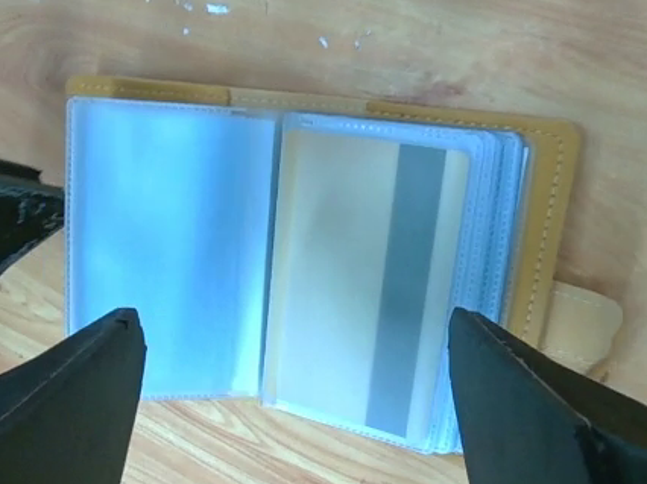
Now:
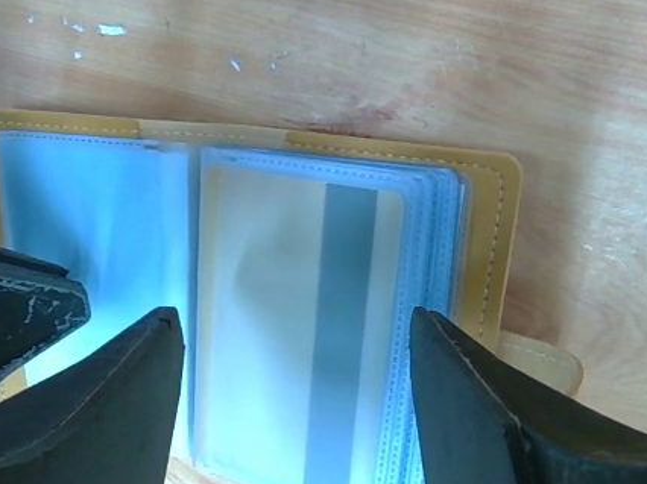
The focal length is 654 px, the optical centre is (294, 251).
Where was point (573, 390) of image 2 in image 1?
[619, 348]
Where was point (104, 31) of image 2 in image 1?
[210, 10]
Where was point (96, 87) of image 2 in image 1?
[200, 59]
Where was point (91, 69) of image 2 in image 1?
[197, 43]
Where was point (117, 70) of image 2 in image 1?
[219, 45]
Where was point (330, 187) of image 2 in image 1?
[403, 146]
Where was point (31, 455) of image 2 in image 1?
on the gripper
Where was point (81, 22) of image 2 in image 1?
[191, 1]
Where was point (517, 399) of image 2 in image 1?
on the gripper
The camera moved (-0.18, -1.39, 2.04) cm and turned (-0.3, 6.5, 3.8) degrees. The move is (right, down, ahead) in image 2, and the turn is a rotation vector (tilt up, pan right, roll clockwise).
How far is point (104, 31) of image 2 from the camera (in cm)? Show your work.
In image 1: (210, 10)
Lens distortion: small
Corrected for the turn = (210, 10) rotated by (0.3, -6.5, -3.8) degrees = (116, 9)
Parallax in y = 9 - 31 = -22 px
Pixels from centre = 9 - 251 = -242 px
Depth = (focal length * move down - pixels from centre * move ahead) / parallax = (654 * (-1.39) - (-242) * 2.04) / (-22) = (-909.06 - (-493.68)) / (-22) = -415.38 / (-22) = 18.9 cm
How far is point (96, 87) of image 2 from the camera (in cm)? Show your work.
In image 1: (200, 59)
Lens distortion: small
Corrected for the turn = (200, 59) rotated by (0.3, -6.5, -3.8) degrees = (109, 60)
Parallax in y = 60 - 87 = -27 px
Pixels from centre = 60 - 251 = -191 px
Depth = (focal length * move down - pixels from centre * move ahead) / parallax = (654 * (-1.39) - (-191) * 2.04) / (-27) = (-909.06 - (-389.64)) / (-27) = -519.42 / (-27) = 19.2 cm
